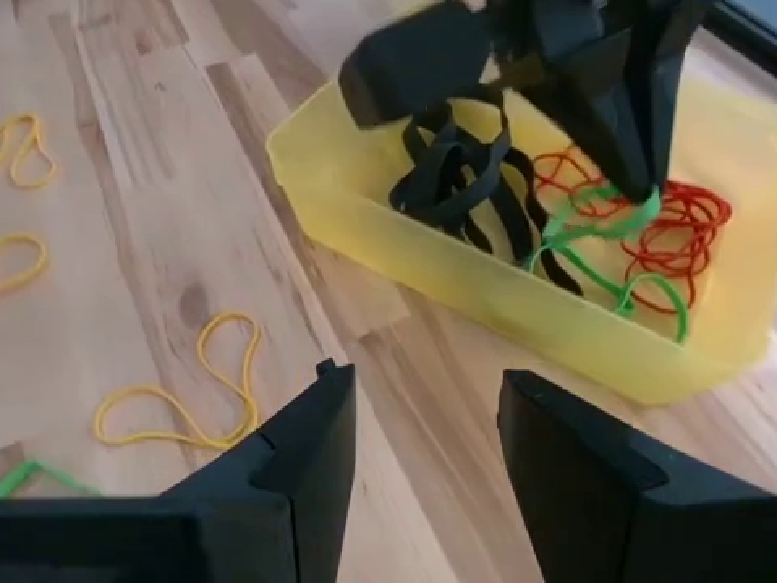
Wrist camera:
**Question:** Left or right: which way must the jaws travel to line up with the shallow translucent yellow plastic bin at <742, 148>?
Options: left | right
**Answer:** right

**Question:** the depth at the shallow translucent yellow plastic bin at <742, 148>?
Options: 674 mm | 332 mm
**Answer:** 332 mm

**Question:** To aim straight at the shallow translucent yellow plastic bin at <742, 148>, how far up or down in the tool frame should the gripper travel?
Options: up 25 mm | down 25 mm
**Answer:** up 25 mm

